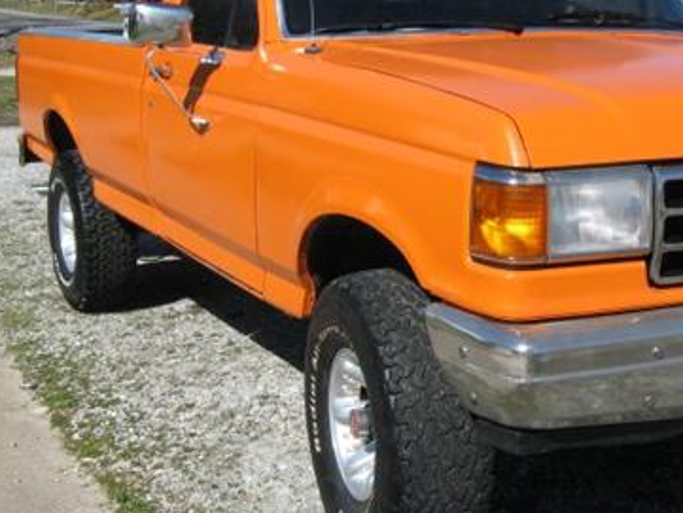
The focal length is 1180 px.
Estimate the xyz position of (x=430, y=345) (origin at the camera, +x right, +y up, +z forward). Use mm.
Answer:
(237, -236, 3144)

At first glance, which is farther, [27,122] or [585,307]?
[27,122]

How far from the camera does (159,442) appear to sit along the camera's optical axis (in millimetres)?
4724

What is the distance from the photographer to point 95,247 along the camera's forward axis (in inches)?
242

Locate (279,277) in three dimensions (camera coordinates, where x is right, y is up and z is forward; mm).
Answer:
(-209, -69, 4020)

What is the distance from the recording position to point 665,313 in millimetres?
2900

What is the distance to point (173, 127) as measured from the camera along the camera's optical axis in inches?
190

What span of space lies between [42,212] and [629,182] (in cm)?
736

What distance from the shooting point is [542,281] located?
9.24ft

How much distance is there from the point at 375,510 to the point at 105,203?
305cm

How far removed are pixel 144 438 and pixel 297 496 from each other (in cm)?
88

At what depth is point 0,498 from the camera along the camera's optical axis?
4.28 m

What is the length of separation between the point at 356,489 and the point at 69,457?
1497 mm

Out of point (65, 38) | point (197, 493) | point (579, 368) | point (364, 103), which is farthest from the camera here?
point (65, 38)

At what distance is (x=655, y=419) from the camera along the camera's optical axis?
9.51ft

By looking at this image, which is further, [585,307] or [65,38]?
[65,38]

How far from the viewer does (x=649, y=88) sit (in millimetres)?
3028

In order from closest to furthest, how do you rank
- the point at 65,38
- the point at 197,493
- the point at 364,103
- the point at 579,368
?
the point at 579,368, the point at 364,103, the point at 197,493, the point at 65,38

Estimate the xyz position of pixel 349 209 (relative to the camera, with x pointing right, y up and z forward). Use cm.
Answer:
(2, 14, 340)

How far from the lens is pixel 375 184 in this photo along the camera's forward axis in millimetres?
3284

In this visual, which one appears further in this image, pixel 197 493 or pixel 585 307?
pixel 197 493

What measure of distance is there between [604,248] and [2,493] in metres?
2.52

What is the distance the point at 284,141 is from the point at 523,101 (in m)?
1.08
